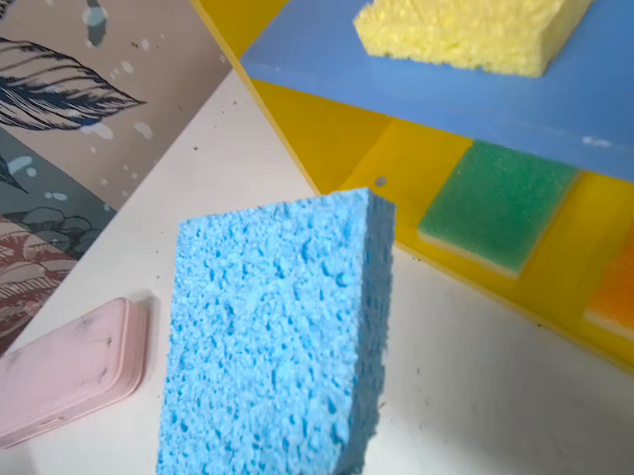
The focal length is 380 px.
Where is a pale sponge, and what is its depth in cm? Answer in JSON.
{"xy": [487, 9], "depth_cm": 12.5}
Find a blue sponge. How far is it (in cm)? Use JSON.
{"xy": [274, 382], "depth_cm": 9.6}
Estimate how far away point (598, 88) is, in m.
0.110
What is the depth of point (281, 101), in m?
0.253
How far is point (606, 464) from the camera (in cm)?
18.3
